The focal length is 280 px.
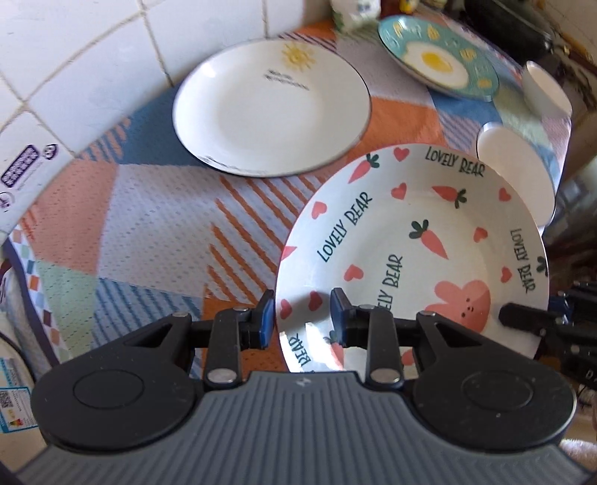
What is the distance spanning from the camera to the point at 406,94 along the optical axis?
1.008ft

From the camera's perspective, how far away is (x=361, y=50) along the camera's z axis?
0.333 meters

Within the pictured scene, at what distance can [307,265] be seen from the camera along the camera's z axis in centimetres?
16.0

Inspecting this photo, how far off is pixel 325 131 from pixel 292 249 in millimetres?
156

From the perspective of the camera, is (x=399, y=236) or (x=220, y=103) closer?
(x=399, y=236)

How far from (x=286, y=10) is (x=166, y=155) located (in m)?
0.264

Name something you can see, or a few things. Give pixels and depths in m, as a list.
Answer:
- sun [299, 56]: 0.291 m
- patterned tablecloth [149, 224]: 0.246 m

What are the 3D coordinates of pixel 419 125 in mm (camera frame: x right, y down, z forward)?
(139, -124, 293)

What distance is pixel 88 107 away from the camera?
22.1 centimetres

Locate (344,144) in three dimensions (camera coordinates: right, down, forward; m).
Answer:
(0.038, -0.077, 0.239)

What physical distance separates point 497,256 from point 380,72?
10.90 inches

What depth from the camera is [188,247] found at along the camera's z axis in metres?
0.241

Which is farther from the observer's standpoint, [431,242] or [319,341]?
[431,242]

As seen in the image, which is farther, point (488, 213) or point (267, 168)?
point (267, 168)

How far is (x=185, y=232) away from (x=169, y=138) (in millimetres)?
112

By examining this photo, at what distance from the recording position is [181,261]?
0.779ft

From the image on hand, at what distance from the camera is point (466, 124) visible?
300 mm

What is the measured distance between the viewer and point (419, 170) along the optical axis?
0.173 metres
